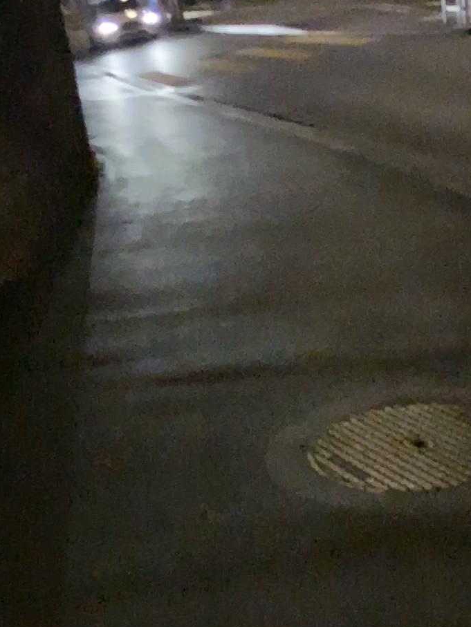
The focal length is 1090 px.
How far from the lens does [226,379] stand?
4.25 meters

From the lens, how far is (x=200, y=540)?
301cm

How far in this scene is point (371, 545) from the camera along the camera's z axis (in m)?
2.88

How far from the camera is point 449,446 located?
344cm

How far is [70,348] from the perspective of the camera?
485 centimetres

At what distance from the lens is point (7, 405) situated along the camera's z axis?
4242 millimetres

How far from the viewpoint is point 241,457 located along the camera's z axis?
353 cm

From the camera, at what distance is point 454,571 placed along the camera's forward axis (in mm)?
2706

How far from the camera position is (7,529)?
10.5 feet
